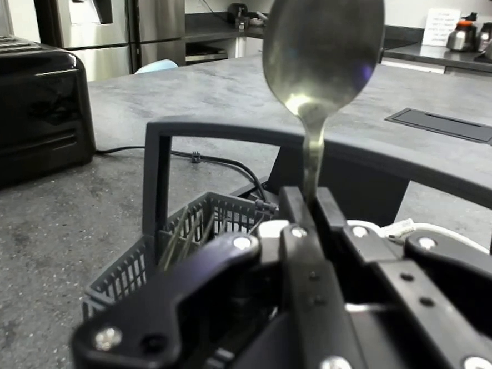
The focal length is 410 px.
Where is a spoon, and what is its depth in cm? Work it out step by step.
Location: (324, 34)
Endpoints: (265, 76), (361, 90)
Apparent size = √((361 - 265)² + (90 - 76)²) = 97 px
Actual size ≈ 3.4 cm
Depth = focal length · actual size / apparent size = 410 · 3.4 / 97 = 14.4 cm
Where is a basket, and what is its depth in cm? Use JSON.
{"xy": [220, 214], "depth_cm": 36.0}
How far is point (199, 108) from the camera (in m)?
0.997
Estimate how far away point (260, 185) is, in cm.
62.1
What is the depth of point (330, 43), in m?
0.138
